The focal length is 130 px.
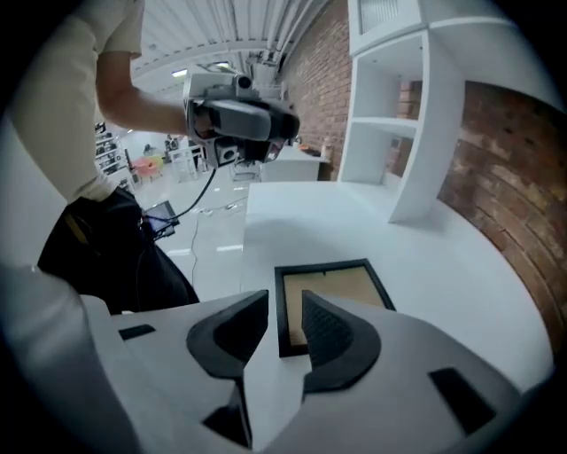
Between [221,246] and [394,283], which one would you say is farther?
[221,246]

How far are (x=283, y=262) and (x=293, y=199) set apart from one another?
0.23m

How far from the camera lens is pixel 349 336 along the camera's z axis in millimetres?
52

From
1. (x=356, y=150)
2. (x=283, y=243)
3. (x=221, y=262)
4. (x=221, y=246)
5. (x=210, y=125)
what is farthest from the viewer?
(x=221, y=246)

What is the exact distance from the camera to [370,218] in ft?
1.08

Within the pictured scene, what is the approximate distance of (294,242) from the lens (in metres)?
0.26

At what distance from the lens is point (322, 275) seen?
7.91 inches

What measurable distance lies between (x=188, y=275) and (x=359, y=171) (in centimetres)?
158.6

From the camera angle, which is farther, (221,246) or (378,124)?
(221,246)

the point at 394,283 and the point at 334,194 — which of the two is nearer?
the point at 394,283

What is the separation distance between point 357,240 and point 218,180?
3.32 metres

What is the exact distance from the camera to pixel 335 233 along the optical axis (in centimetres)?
28.5

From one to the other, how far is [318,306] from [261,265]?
0.15 m

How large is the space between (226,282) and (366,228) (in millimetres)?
1202

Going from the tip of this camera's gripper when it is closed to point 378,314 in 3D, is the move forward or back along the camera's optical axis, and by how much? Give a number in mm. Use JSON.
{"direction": "back", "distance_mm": 47}

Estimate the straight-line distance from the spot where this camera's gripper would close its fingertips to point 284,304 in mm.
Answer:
80

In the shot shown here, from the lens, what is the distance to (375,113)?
35.4 cm

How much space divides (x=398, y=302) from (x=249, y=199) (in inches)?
16.99

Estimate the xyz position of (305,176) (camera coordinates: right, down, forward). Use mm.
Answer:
(173, -429, 1115)

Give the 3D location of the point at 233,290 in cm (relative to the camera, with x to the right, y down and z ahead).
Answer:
(-45.0, 56.4, 105.4)

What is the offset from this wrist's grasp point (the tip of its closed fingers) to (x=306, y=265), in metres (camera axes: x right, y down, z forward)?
(0.043, 0.014, 0.109)

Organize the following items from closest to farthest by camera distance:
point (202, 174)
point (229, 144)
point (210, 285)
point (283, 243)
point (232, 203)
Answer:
point (229, 144), point (283, 243), point (210, 285), point (232, 203), point (202, 174)

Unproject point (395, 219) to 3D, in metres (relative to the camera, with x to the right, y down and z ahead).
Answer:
(0.306, -0.017, 0.310)

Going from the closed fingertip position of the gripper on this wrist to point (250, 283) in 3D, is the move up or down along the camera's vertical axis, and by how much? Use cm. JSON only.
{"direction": "down", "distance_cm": 3.5}

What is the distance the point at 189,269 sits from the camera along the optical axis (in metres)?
1.17

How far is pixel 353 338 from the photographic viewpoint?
49 mm

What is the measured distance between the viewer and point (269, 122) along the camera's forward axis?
8.9cm
